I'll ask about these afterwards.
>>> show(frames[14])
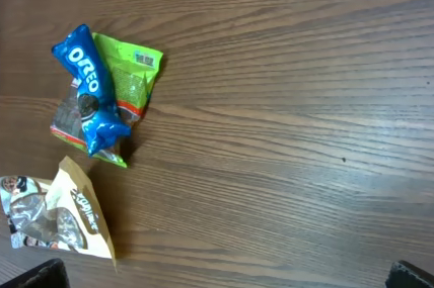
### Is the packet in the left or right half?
left

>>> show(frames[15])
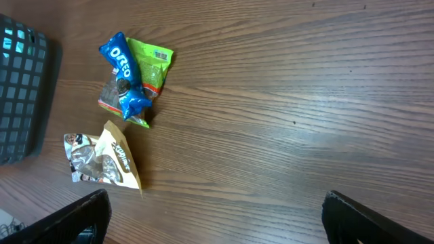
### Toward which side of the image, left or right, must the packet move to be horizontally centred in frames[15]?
right

